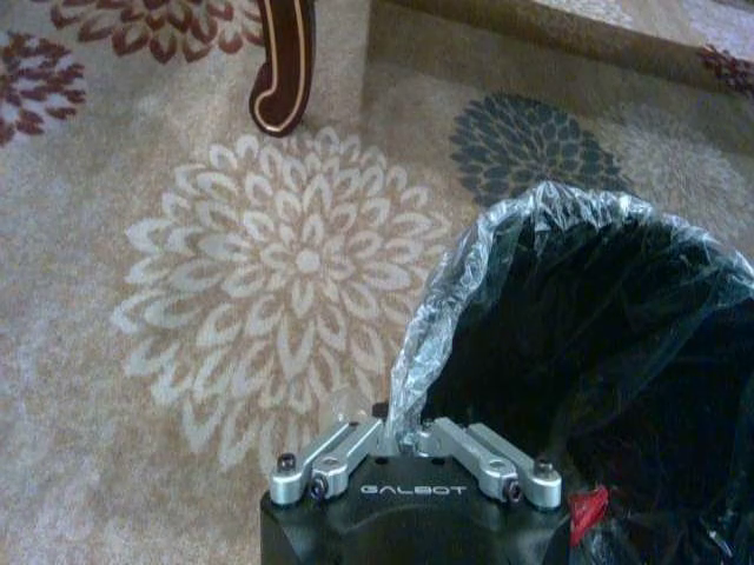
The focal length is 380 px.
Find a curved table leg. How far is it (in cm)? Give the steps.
Position in the image: (280, 88)
Opposite edges: (263, 65), (311, 69)
Size in the image = √((311 − 263)² + (69 − 65)²) = 48 px
Real size ≈ 6.9 cm
Distance from the camera = focal length × real size ÷ size in the image = 380 × 6.9 ÷ 48 = 54.6 cm
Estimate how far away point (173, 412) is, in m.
0.388
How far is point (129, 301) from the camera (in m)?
0.434
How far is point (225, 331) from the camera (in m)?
0.440
